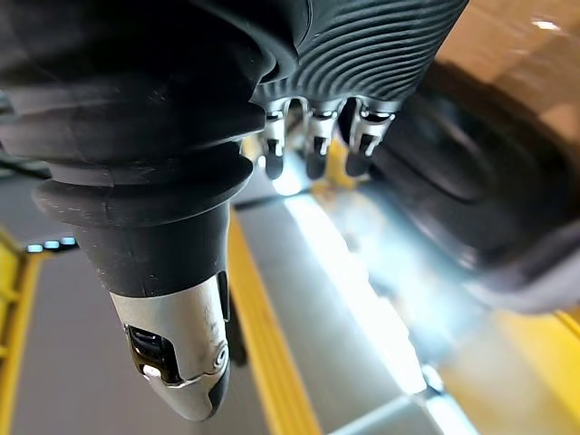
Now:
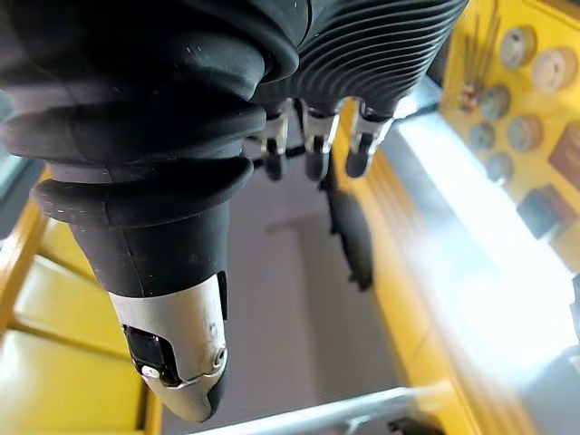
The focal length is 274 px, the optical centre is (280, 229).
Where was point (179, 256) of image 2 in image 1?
on the gripper
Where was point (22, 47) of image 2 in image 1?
on the gripper
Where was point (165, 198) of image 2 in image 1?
on the gripper
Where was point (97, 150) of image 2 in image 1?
on the gripper
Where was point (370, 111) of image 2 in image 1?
on the gripper
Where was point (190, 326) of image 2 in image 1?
on the gripper
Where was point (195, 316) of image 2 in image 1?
on the gripper
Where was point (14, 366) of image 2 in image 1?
out of view
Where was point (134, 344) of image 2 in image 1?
on the gripper
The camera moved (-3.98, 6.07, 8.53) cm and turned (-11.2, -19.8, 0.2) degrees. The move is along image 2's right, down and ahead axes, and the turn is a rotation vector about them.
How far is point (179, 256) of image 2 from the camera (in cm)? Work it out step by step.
Same point in image 1: it moves with the camera, so can't triangulate
Depth by eye ~ 6.0 cm
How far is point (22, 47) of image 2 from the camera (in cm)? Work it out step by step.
Same point in image 1: it moves with the camera, so can't triangulate
Depth by eye ~ 3.9 cm
